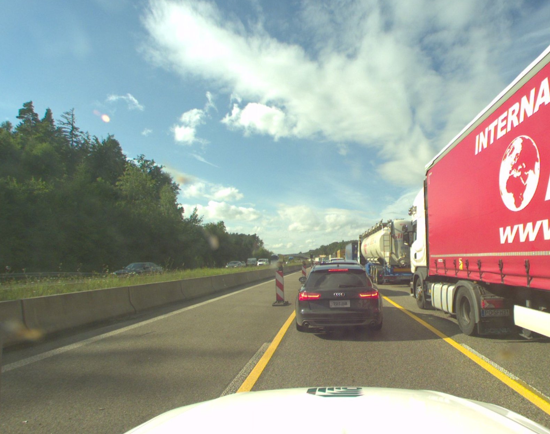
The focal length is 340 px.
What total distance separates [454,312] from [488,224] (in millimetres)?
2427

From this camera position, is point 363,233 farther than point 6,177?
No

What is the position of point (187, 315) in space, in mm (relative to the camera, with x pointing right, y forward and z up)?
(-2416, 9984, -2817)

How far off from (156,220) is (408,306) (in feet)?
172

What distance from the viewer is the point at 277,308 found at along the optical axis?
11.4 meters

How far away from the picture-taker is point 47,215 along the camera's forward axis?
39.3 m

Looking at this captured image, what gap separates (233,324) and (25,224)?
125 ft

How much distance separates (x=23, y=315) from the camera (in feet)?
24.7

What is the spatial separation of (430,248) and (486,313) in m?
3.10

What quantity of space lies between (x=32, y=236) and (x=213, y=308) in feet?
108

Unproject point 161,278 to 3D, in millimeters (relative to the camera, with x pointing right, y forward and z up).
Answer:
(-4295, 13978, -2433)

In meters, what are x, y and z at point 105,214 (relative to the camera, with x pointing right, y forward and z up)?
(-22.12, 50.17, -0.05)

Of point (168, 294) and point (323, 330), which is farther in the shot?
point (168, 294)

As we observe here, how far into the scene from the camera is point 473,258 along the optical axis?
5.64 m

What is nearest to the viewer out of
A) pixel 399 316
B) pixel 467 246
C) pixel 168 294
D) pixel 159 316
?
pixel 467 246

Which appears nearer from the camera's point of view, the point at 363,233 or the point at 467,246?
the point at 467,246

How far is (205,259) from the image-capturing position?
79.0m

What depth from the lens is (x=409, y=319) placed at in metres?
7.93

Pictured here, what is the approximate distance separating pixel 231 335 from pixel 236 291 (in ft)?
35.9

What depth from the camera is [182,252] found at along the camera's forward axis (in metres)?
66.2

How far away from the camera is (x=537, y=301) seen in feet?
14.2

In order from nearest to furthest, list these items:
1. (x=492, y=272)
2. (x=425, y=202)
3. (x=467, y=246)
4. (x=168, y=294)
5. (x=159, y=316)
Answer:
(x=492, y=272)
(x=467, y=246)
(x=425, y=202)
(x=159, y=316)
(x=168, y=294)

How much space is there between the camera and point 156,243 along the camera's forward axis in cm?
5653
